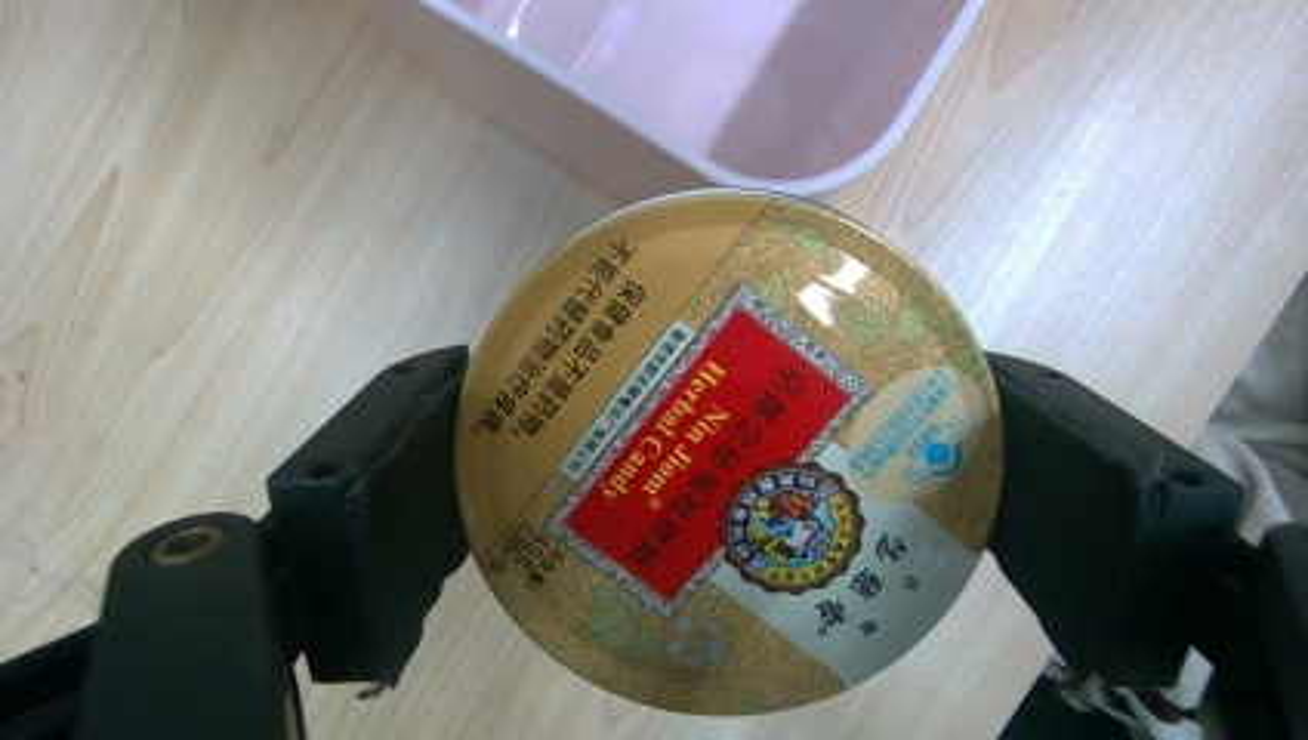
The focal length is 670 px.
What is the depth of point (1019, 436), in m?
0.083
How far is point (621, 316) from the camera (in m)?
0.080
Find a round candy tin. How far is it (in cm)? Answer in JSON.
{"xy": [729, 411], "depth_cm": 8.1}
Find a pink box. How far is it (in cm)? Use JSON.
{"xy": [674, 94], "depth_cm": 24.3}
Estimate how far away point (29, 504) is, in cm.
27.5
